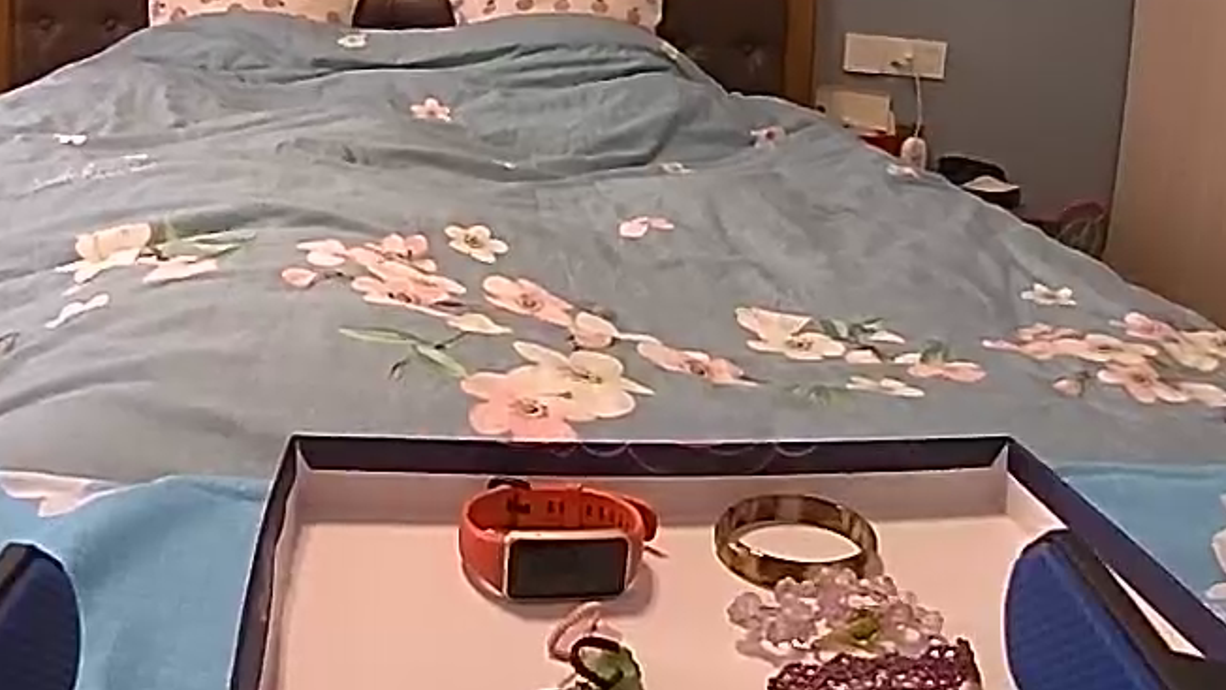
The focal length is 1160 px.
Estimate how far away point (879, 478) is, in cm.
44.8
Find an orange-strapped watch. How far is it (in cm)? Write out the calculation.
Pixel: (531, 540)
Endpoints: (459, 540), (651, 540)
Apparent size = 651 - 459 = 192 px
True size ≈ 6.4 cm
Distance from the camera = focal length · true size / apparent size = 1160 · 6.4 / 192 = 38.7 cm
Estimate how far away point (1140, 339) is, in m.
0.981
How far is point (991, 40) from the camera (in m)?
2.546
